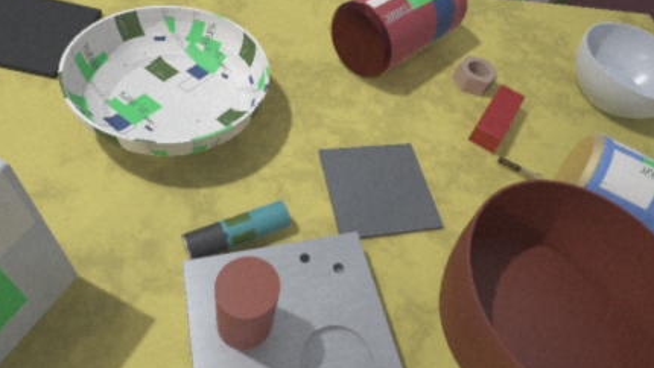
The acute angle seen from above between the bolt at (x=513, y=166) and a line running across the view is 29°.
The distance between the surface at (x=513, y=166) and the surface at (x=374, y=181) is 11.7 cm.
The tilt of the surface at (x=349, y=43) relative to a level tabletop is 90°.
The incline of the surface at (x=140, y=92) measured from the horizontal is 0°.
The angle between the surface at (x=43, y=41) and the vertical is 90°.
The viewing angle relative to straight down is 35°.
